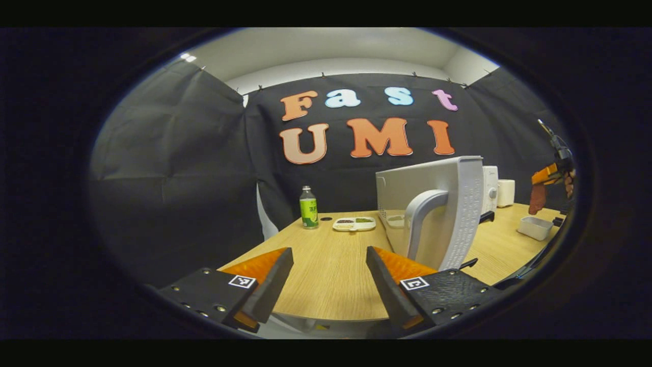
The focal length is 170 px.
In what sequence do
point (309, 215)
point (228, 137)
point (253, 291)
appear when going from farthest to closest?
1. point (228, 137)
2. point (309, 215)
3. point (253, 291)

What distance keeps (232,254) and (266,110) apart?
3.635ft

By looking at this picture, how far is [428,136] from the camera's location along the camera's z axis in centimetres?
78.1

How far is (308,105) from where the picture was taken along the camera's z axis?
3.171 ft

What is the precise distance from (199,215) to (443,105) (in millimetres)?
1555

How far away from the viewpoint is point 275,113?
100.8cm

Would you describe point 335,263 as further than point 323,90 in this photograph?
No

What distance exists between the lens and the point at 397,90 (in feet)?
2.736

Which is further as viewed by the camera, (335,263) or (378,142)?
(378,142)

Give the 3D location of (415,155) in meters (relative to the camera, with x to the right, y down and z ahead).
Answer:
(0.512, -0.206, 0.820)

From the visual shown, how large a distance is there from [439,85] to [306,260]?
1341 millimetres

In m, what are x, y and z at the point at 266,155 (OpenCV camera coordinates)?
(-0.413, -0.248, 1.054)

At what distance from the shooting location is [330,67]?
1.027 metres

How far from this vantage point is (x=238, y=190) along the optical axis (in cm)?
89.6

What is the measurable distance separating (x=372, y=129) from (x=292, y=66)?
1056mm

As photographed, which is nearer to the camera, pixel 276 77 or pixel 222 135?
pixel 222 135

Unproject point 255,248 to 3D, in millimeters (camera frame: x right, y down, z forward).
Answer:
(-207, 207, 417)

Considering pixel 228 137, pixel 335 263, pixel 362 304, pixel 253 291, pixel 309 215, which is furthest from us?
pixel 228 137

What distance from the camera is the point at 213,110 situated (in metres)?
0.702

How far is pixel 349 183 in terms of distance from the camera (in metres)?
0.940

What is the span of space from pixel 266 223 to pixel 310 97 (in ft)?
3.441

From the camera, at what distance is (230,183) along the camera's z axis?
837 millimetres

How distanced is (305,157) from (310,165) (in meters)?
0.064
